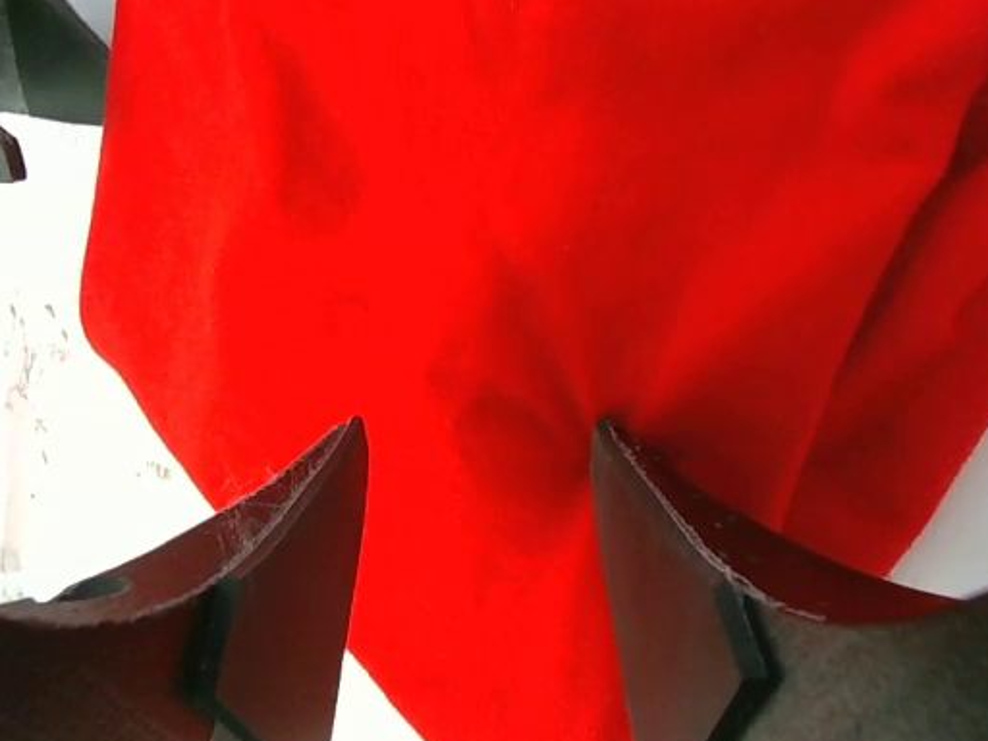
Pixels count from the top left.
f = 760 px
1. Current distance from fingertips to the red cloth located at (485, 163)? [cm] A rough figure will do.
6
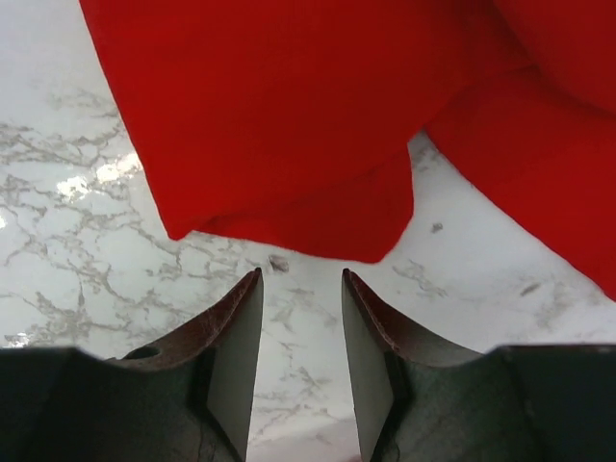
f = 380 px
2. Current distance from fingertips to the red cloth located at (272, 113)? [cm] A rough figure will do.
7
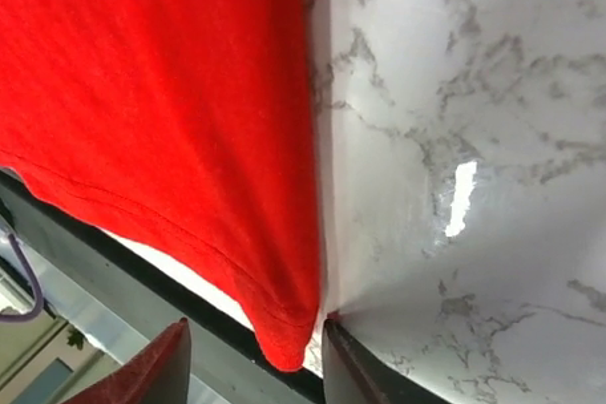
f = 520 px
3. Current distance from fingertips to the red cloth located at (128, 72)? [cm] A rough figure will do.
8
